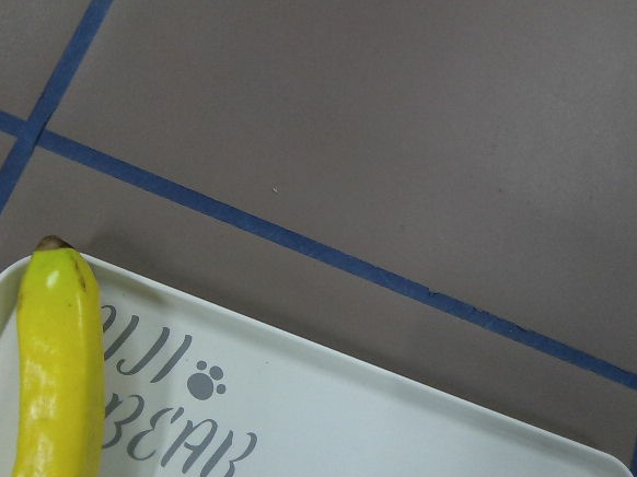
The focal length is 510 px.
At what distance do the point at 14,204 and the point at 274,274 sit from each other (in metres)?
0.137

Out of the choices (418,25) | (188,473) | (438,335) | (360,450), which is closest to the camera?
(188,473)

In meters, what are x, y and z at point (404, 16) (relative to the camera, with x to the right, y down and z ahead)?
(0.055, -0.141, 0.326)

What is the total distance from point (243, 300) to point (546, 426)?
197mm

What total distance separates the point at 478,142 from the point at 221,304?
18.9 cm

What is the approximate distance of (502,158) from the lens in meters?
0.326

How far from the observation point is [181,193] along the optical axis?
0.279 meters

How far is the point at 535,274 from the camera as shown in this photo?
0.318 metres

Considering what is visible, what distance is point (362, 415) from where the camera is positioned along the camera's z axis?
27.8cm

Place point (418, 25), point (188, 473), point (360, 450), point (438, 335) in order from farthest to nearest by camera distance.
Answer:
point (418, 25) → point (438, 335) → point (360, 450) → point (188, 473)

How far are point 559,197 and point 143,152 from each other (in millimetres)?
258

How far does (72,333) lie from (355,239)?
15.4 centimetres

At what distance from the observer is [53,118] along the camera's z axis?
27.0cm

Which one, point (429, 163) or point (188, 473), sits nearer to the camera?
point (188, 473)

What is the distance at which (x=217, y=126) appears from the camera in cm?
28.9

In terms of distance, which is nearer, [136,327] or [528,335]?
[136,327]

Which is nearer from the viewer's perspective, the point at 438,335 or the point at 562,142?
the point at 438,335

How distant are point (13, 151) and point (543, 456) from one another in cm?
33.9

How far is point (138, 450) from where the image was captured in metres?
0.252

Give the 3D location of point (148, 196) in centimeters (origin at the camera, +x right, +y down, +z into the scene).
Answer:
(-9.1, -2.3, 27.5)

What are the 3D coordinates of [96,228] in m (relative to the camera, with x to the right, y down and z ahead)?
(-0.115, -0.005, 0.266)

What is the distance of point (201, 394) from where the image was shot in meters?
0.262

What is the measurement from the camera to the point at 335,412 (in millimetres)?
275
